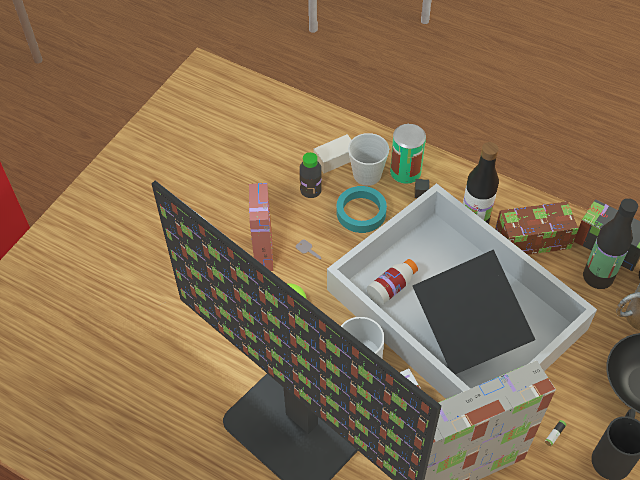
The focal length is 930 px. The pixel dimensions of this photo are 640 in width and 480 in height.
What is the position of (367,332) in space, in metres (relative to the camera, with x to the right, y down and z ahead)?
(0.088, 0.171, 1.722)

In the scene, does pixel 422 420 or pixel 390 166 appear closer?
pixel 422 420

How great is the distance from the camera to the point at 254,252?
1.782 m

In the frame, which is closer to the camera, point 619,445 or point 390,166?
point 619,445

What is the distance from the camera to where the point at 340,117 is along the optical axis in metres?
2.070

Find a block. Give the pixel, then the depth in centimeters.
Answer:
(333, 153), 196.1 centimeters

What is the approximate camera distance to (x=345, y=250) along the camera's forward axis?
1.865 metres

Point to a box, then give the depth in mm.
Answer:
(489, 425), 1386 mm

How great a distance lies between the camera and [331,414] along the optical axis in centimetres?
144.5

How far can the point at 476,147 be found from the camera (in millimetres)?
2831

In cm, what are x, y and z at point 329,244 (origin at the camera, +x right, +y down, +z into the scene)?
(1.9, 0.9, 187.4)

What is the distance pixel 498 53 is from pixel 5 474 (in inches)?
77.38

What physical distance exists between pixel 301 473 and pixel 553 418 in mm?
458

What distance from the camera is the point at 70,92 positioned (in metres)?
2.977

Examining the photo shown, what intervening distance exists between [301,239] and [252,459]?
472 millimetres

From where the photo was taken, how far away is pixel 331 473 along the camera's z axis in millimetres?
1590

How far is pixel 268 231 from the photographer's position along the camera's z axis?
68.02 inches

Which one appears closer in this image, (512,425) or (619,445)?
(512,425)

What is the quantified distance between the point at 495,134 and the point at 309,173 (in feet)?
3.758
